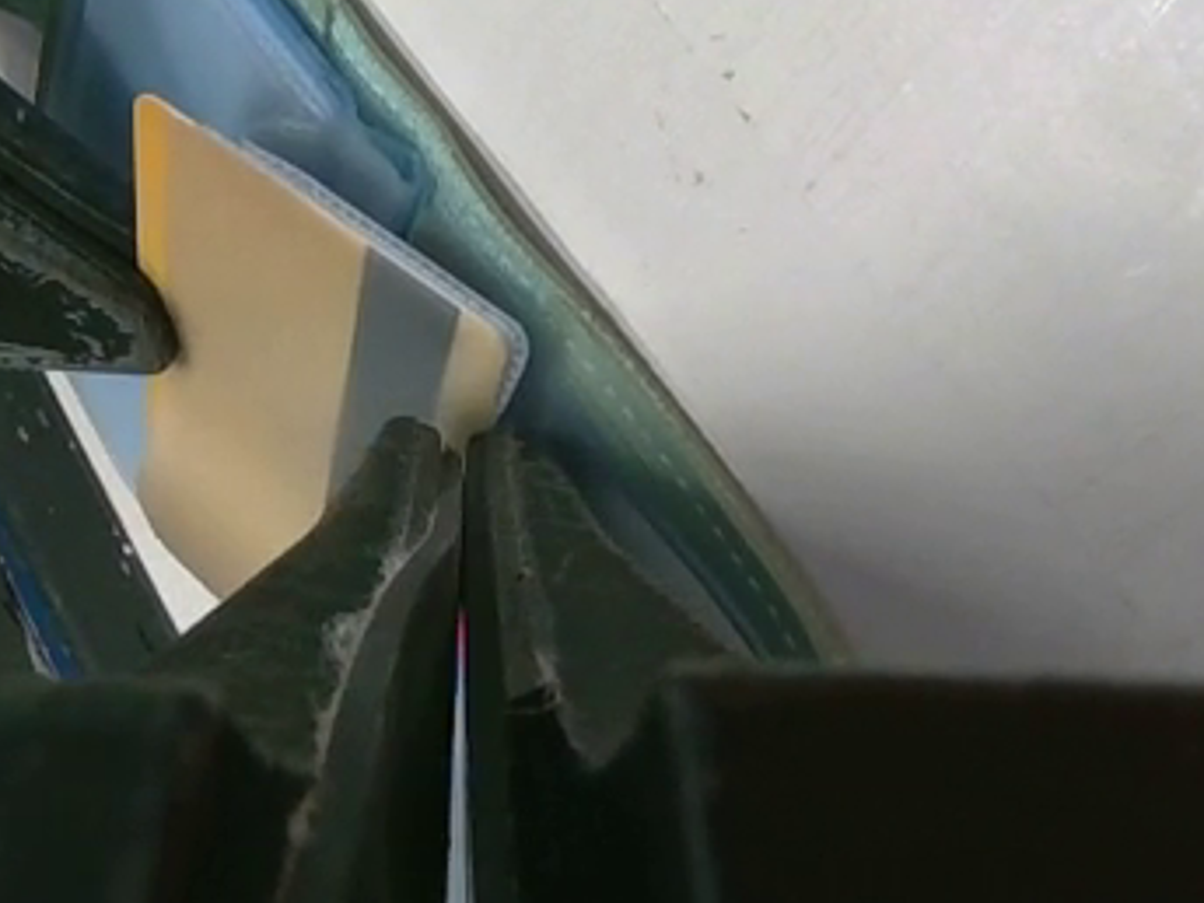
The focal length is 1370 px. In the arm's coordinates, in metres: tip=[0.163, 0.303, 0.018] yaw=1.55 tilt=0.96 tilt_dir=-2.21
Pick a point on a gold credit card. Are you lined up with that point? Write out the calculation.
Gold credit card: pixel (323, 330)
Spot straight below the gripper: (527, 448)
Gap right in the picture ≈ -0.017 m
Gap up in the picture ≈ 0.013 m
Picture right, in the arm's axes = (cos(yaw), sin(yaw)) = (cos(1.55), sin(1.55)) = (0.021, 1.000)
Picture up, in the arm's axes = (-sin(yaw), cos(yaw)) = (-1.000, 0.021)
Move = gap right * picture right + gap up * picture up = -0.017 * (0.021, 1.000) + 0.013 * (-1.000, 0.021) = (-0.013, -0.017) m
New position = tip + move = (0.163, 0.303) + (-0.013, -0.017) = (0.150, 0.286) m
Distance to move = sqrt((-0.013)^2 + (-0.017)^2) = 0.021 m
Lined up (within 0.02 m)? 0.021 >= 0.02, so no
